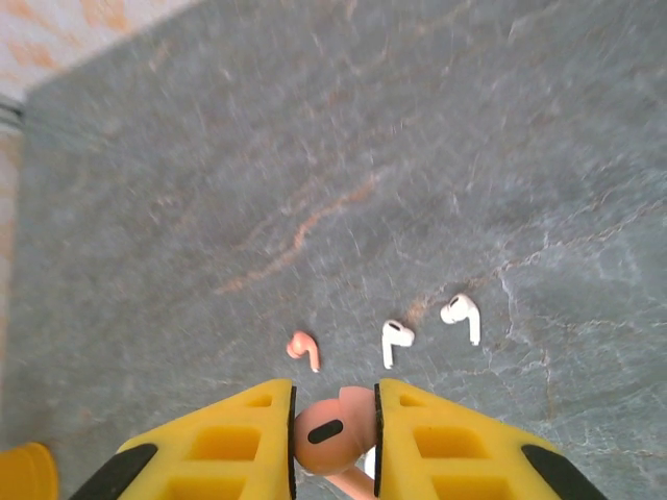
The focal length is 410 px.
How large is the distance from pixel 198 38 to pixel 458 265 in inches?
14.12

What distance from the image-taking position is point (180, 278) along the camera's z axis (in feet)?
1.284

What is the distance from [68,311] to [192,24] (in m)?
0.351

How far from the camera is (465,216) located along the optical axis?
27.8 cm

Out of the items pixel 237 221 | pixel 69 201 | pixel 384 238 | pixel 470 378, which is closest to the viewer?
pixel 470 378

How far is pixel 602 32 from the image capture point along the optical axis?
10.03 inches

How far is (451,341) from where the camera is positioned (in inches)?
10.70

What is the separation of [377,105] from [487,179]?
0.106m

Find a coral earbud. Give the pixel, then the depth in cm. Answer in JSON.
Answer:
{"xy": [324, 428], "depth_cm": 8.4}

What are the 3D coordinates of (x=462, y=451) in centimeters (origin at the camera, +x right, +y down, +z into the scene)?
(2.2, 3.6, 7.1)

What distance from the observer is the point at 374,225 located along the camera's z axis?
0.308m

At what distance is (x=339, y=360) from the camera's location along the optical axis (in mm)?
306

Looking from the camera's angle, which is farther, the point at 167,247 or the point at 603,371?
the point at 167,247

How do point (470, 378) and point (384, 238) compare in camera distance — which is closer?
point (470, 378)

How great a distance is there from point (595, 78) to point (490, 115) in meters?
0.064

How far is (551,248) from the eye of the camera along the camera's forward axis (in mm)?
252

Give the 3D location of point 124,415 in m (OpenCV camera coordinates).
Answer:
(-0.212, 0.168, 0.402)

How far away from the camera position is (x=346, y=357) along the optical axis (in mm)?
304
